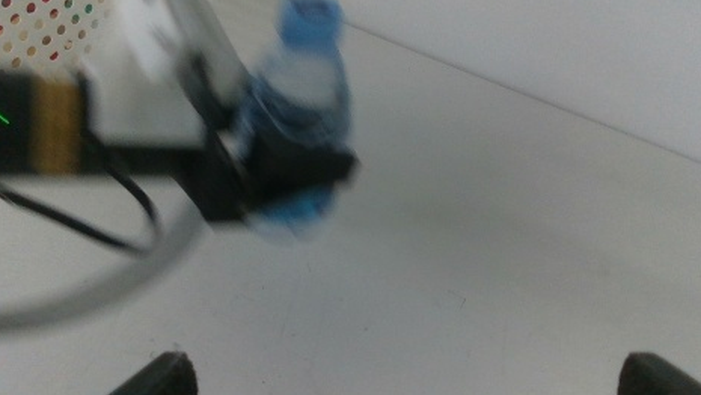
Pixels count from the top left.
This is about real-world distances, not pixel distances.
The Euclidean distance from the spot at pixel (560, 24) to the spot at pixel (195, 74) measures 33.0 cm.
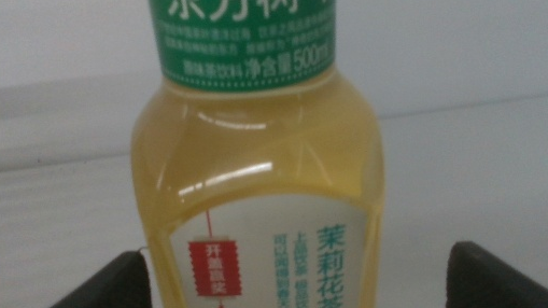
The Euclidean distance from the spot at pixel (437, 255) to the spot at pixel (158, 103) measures 21.2 cm.
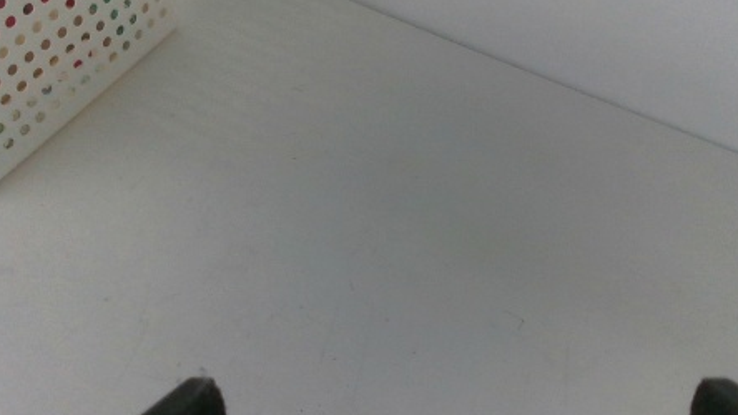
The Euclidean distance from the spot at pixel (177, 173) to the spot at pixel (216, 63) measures 11.9 cm.
